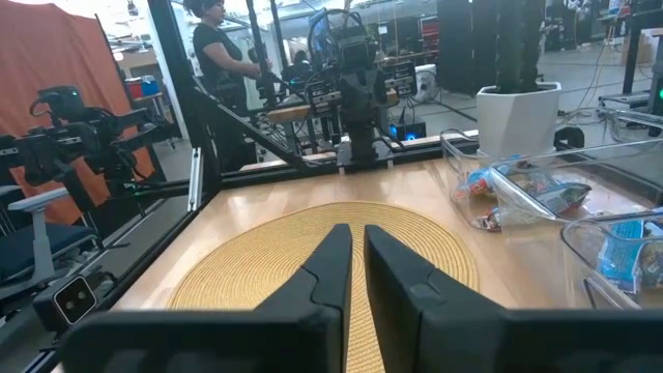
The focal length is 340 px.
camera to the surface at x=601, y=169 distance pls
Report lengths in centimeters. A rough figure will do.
About 53 centimeters.
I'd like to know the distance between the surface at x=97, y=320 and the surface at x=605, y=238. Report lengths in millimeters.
About 447 millimeters.
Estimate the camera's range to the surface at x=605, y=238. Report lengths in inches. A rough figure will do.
About 14 inches.
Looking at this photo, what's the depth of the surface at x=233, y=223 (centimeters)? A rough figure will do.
About 60 centimeters.
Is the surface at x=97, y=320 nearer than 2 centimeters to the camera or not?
No.
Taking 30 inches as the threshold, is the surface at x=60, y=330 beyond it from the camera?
No.
